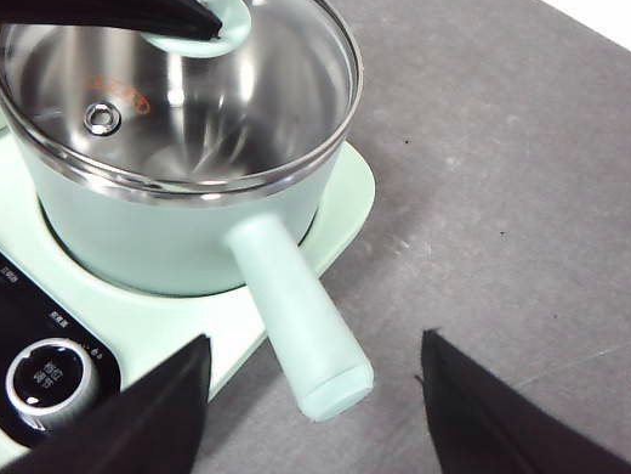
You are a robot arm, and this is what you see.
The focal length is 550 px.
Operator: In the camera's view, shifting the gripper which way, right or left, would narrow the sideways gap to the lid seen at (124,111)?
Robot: Left
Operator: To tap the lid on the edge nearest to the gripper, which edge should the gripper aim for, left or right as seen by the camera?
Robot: Right
